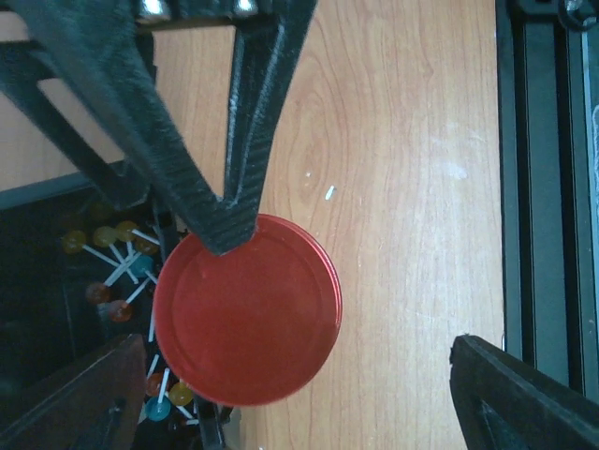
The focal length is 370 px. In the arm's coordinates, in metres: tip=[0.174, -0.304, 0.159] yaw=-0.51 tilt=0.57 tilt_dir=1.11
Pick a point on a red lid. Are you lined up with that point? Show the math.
Red lid: pixel (248, 318)
Going straight down, the gripper lands at: (301, 342)
Gap right in the image: about -0.018 m
Gap up in the image: about 0.007 m
Image right, in the arm's axes = (cos(yaw), sin(yaw)) = (cos(-0.51), sin(-0.51)) = (0.873, -0.488)
Image up, in the arm's axes = (-sin(yaw), cos(yaw)) = (0.488, 0.873)
Move = gap right * image right + gap up * image up = -0.018 * (0.873, -0.488) + 0.007 * (0.488, 0.873) = (-0.012, 0.015) m
Goal = tip + move = (0.174, -0.304) + (-0.012, 0.015) = (0.162, -0.289) m
Distance to move = sqrt((-0.012)^2 + 0.015^2) = 0.019 m
Lined up (within 0.02 m)? 0.019 < 0.02, so yes
